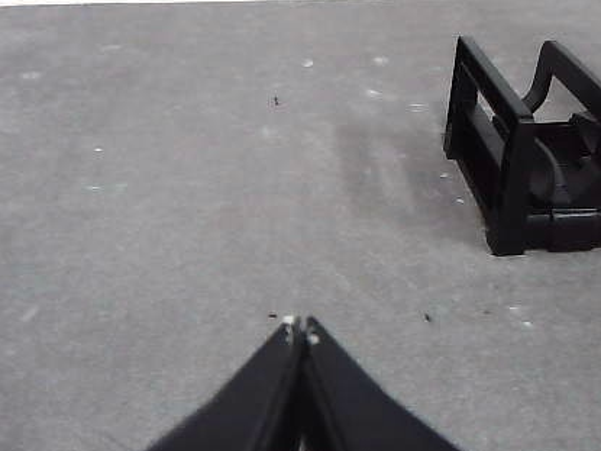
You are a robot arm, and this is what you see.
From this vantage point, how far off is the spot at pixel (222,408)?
9.3cm
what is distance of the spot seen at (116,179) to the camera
41.1cm
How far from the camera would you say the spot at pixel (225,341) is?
29.4cm
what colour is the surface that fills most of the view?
It's grey, with some small pale and dark specks.
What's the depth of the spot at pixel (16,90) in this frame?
52.8cm
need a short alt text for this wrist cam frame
Wrist-camera view of a speckled, mostly empty surface with a black frame-like object at the right edge and the gripper at the bottom.
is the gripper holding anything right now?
No, nothing is visible in the gripper at the bottom of the frame.
